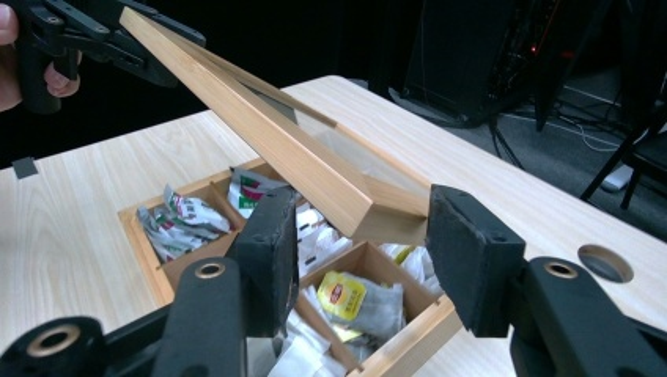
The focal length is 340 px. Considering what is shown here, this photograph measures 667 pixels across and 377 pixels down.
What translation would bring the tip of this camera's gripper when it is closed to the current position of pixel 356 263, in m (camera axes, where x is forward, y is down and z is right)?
(0.160, 0.053, 0.010)

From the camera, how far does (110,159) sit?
46.5 cm

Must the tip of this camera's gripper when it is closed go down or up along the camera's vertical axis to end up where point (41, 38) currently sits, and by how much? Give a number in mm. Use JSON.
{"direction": "up", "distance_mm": 96}

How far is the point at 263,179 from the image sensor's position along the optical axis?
0.317 meters

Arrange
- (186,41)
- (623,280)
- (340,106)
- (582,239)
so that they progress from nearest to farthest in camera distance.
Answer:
(186,41) < (623,280) < (582,239) < (340,106)

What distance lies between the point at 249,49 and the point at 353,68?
0.698 meters

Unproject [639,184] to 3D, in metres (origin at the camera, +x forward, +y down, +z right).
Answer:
(1.447, -0.015, 1.307)

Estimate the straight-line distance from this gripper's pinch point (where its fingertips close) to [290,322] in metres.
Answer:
0.146

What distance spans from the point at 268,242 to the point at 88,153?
1.720 feet

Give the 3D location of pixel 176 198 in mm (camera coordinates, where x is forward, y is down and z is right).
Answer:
(291, 9, -133)

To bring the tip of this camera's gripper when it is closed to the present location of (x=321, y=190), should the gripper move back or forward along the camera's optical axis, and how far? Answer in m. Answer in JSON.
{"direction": "back", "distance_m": 0.025}

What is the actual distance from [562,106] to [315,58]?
4.873ft

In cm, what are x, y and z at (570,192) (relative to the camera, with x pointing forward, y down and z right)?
(140.7, 1.8, 98.4)

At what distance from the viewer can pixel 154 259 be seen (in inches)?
9.82

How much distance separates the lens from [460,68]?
1.647m

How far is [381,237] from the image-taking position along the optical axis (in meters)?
0.092

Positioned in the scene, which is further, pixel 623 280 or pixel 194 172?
pixel 194 172

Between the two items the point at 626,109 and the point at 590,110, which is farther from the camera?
the point at 590,110

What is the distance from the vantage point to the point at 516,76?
72.86 inches

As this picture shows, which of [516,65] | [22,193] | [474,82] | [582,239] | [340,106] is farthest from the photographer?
[516,65]

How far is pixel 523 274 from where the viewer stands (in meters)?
0.067

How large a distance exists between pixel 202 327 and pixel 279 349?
0.203 meters

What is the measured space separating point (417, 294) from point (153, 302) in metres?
0.231

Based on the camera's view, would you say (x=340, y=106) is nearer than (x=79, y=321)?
No

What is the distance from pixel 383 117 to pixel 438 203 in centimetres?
50.9

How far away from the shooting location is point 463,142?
1.724 ft

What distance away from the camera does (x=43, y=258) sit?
33.7 centimetres
